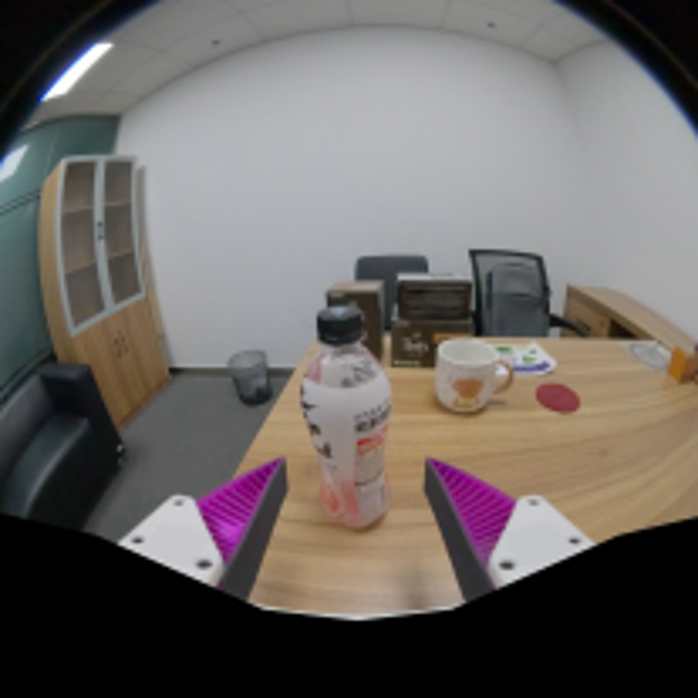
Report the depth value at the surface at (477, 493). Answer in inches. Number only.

4

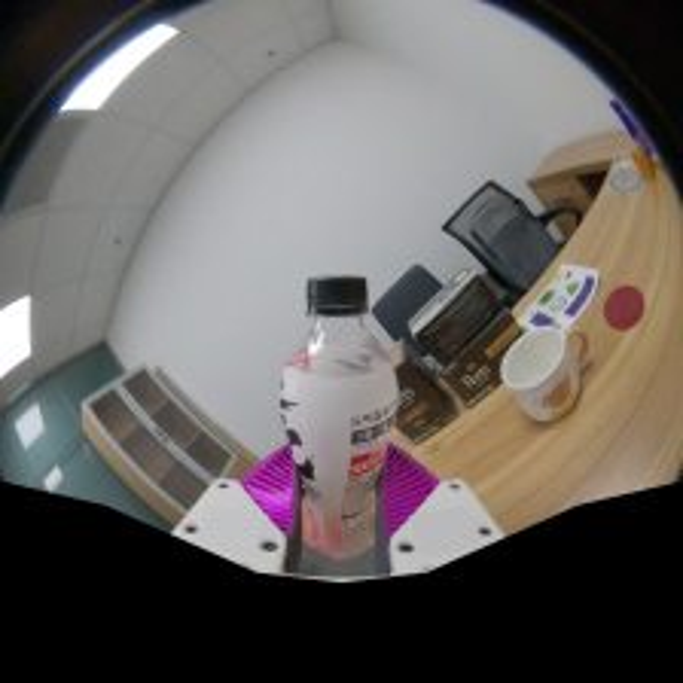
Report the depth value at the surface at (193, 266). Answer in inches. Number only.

65

